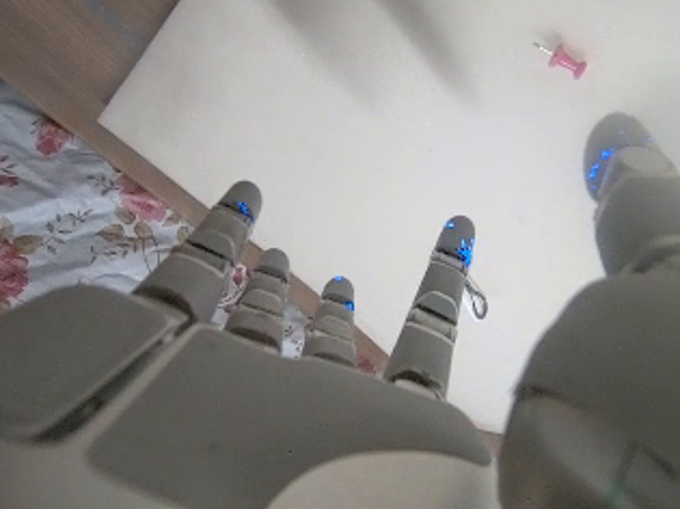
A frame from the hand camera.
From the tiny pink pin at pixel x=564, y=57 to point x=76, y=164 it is 0.538 m.
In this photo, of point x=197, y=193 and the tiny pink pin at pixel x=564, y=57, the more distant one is point x=197, y=193.
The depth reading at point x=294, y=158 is 0.359 m.
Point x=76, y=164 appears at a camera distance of 0.575 m.
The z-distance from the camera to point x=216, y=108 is 0.356 m.
